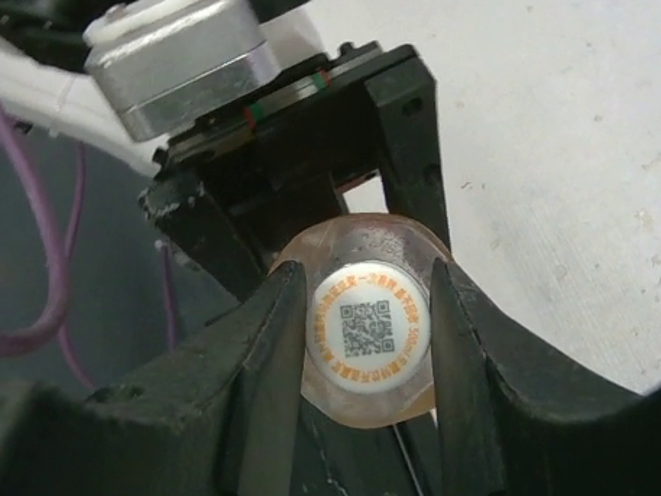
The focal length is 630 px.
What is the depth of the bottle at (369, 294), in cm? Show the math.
Real size ≈ 5.6 cm
Edges: (354, 214), (395, 421)
Size in the image = sqrt((395 - 354)^2 + (421 - 214)^2) = 211 px
Distance = focal length * real size / size in the image = 630 * 5.6 / 211 = 16.7 cm
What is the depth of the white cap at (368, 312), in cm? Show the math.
Real size ≈ 2.9 cm
Edges: (368, 262), (368, 392)
Size in the image = 392 - 262 = 130 px
Distance = focal length * real size / size in the image = 630 * 2.9 / 130 = 14.1 cm
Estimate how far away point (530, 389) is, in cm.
7.3
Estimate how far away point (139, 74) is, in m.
0.149
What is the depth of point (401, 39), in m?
0.651
